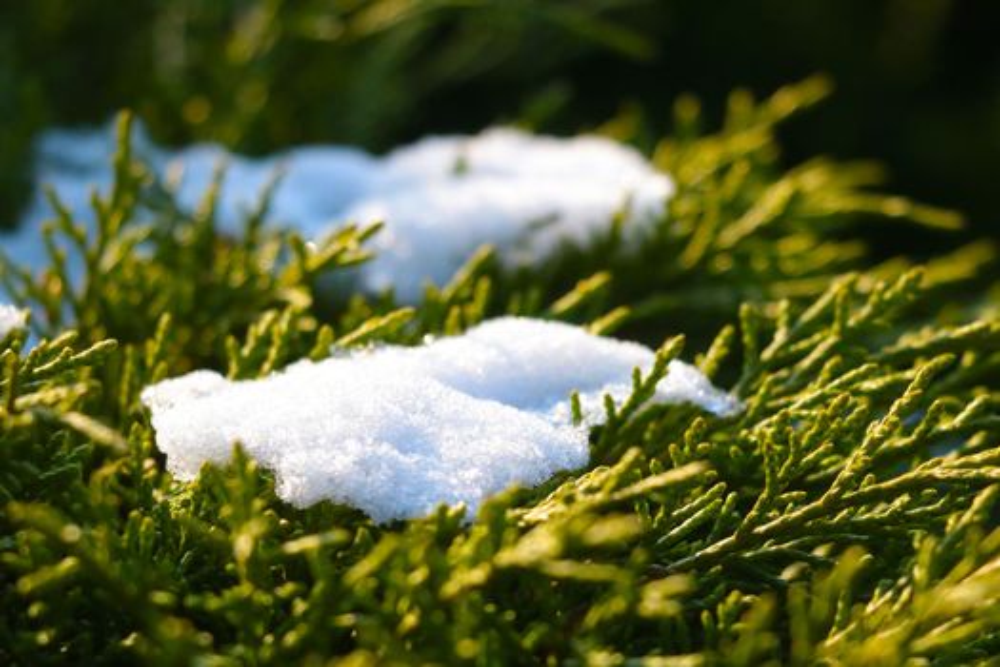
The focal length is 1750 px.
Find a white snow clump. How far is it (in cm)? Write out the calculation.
Location: (389, 191)
Endpoints: (35, 180), (663, 202)
Size in pixels = √((663 - 35)² + (202 - 180)²) = 628 px
True size ≈ 12.5 cm
Depth = focal length × true size / size in pixels = 1750 × 12.5 / 628 = 34.8 cm
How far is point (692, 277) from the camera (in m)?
0.326
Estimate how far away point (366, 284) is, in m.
0.321
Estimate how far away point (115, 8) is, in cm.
38.7
